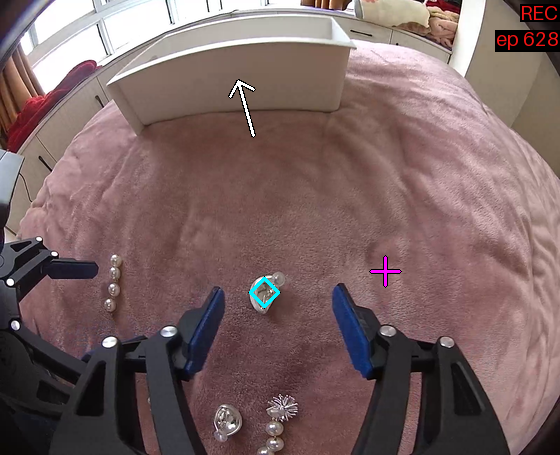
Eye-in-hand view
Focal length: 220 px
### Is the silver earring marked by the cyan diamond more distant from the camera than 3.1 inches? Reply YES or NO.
YES

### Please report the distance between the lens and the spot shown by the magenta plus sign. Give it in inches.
Approximately 5.4 inches

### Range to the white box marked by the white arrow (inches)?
Approximately 7.5 inches

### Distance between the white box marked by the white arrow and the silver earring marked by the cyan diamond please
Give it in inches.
Approximately 8.5 inches

